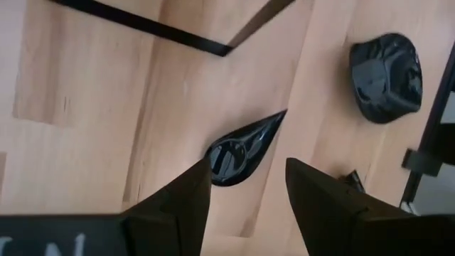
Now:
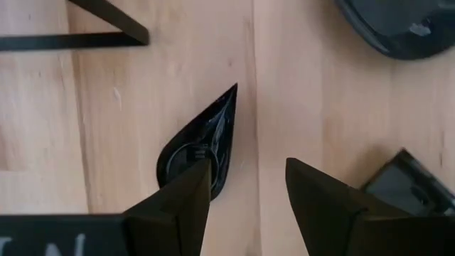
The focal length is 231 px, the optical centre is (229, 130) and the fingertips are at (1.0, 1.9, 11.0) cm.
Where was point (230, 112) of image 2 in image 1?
[272, 132]
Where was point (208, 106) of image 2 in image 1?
[257, 120]
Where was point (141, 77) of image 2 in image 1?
[209, 78]
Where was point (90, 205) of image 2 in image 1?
[131, 170]
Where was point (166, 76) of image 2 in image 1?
[228, 84]
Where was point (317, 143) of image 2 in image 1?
[309, 155]
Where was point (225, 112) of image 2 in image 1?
[267, 129]
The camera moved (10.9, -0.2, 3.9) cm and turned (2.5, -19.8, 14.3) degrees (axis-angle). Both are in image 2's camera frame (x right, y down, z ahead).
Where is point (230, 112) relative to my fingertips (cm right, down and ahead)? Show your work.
Same point in image 1: (272, 132)
Lens distortion: small
With the camera's turn undone = (272, 132) rotated by (-2.5, 19.8, -14.3) degrees = (364, 120)
Disparity in x = 364 - 230 = 134 px
Pixels from centre = 364 - 229 = 135 px
Depth = (focal length * move right - pixels from centre * move ahead) / disparity = (231 * 10.9 - 135 * 3.9) / 134 = (2517.9 - 526.5) / 134 = 1991.4 / 134 = 14.9 cm
Right of the camera = (x - centre x) * depth / focal length = (230 - 229) * 14.9 / 231 = 0.1 cm
Down from the camera = (y - centre y) * depth / focal length = (112 - 130) * 14.9 / 231 = -1.2 cm
Offset = (right, down, depth) - fingertips = (0.1, -1.2, 14.9) - (1.0, 1.9, 11.0) = (-0.9, -3.1, 3.9) cm
Between the fingers? no
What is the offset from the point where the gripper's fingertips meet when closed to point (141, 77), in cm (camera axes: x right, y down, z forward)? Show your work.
Same point in image 1: (209, 78)
Lens distortion: small
With the camera's turn undone = (209, 78) rotated by (-2.5, 19.8, -14.3) degrees = (278, 84)
Disparity in x = 278 - 141 = 137 px
Pixels from centre = 278 - 229 = 49 px
Depth = (focal length * move right - pixels from centre * move ahead) / disparity = (231 * 10.9 - 49 * 3.9) / 137 = (2517.9 - 191.1) / 137 = 2326.8 / 137 = 17.0 cm
Right of the camera = (x - centre x) * depth / focal length = (141 - 229) * 17.0 / 231 = -6.5 cm
Down from the camera = (y - centre y) * depth / focal length = (77 - 130) * 17.0 / 231 = -3.9 cm
Offset = (right, down, depth) - fingertips = (-6.5, -3.9, 17.0) - (1.0, 1.9, 11.0) = (-7.5, -5.8, 6.0) cm
Between the fingers? no
